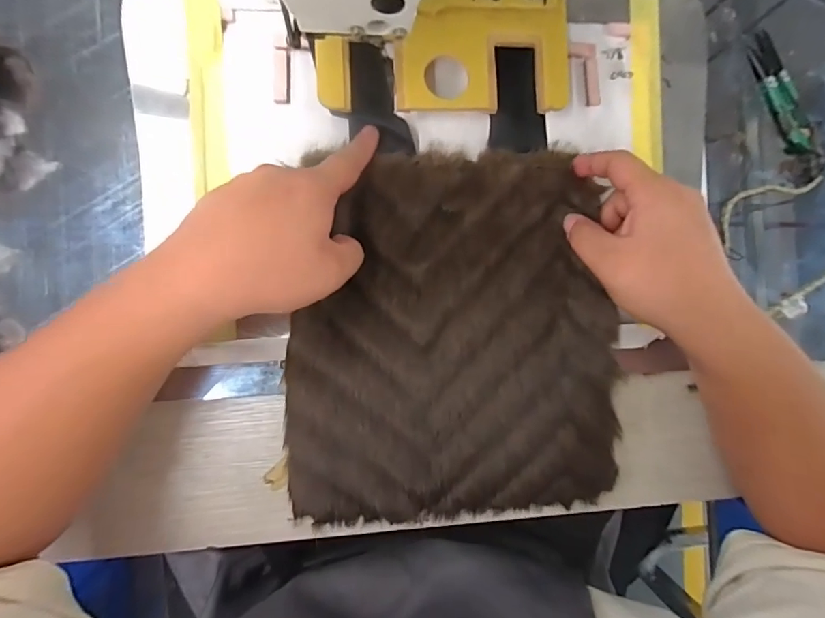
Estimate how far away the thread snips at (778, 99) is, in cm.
39.2
